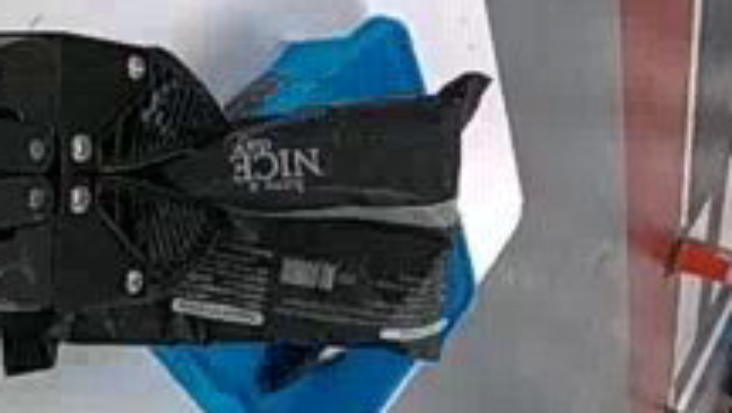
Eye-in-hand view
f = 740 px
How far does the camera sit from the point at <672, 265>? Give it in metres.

4.874 metres

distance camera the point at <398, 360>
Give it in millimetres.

645 millimetres

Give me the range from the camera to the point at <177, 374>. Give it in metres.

0.428 metres

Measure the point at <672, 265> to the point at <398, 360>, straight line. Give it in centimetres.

472.6 centimetres

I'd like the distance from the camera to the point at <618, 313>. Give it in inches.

166.1 inches

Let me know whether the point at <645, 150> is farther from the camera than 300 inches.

no

